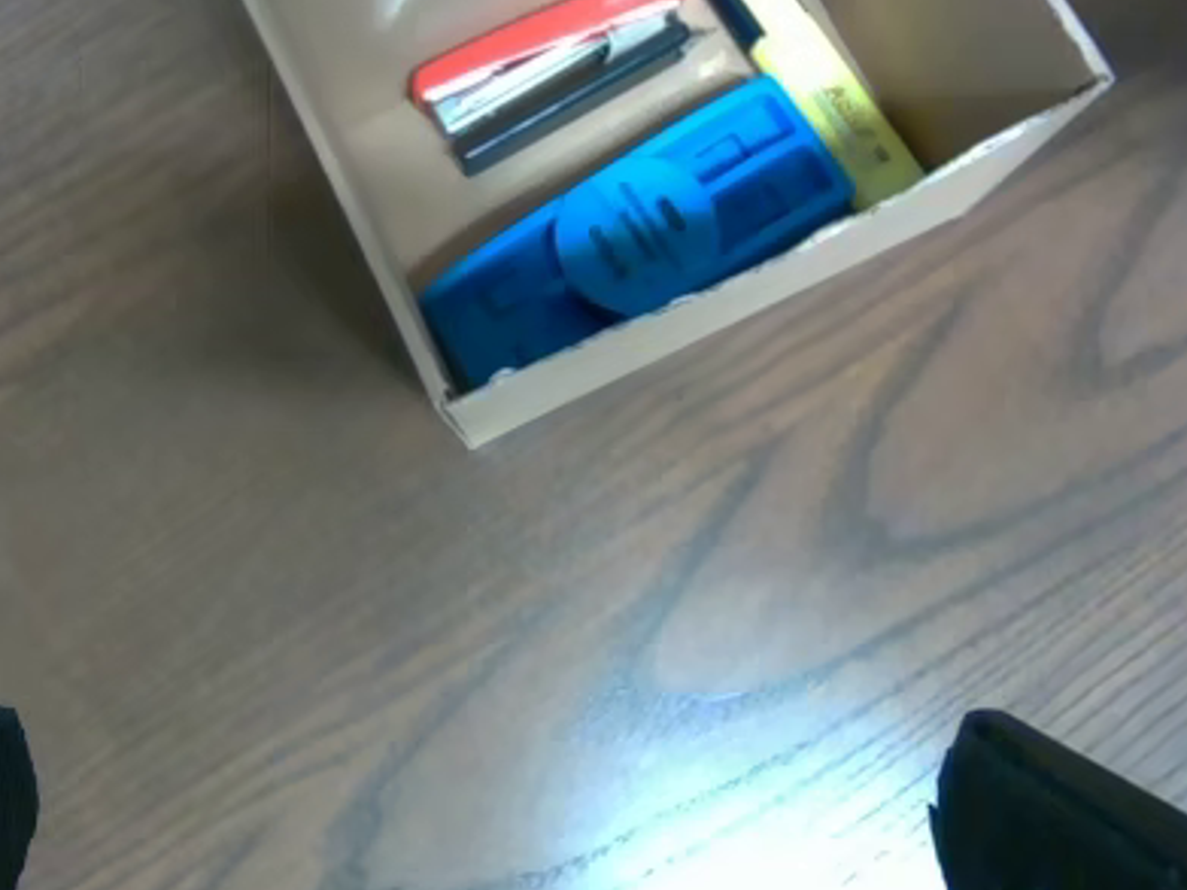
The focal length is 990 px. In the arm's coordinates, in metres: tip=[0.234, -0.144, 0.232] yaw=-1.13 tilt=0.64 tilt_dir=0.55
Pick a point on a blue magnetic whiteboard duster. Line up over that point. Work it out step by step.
Blue magnetic whiteboard duster: pixel (714, 198)
Spot straight below the gripper: (528, 645)
Gap right in the picture: about 0.062 m
Gap up in the picture: about 0.145 m
Picture right, in the arm's axes = (cos(yaw), sin(yaw)) = (cos(-1.13), sin(-1.13)) = (0.427, -0.904)
Picture up, in the arm's axes = (-sin(yaw), cos(yaw)) = (0.904, 0.427)
Move = gap right * picture right + gap up * picture up = 0.062 * (0.427, -0.904) + 0.145 * (0.904, 0.427) = (0.158, 0.006) m
New position = tip + move = (0.234, -0.144) + (0.158, 0.006) = (0.392, -0.138) m
Distance to move = sqrt(0.158^2 + 0.006^2) = 0.158 m
Lined up already (within 0.02 m)? 0.158 >= 0.02, so no
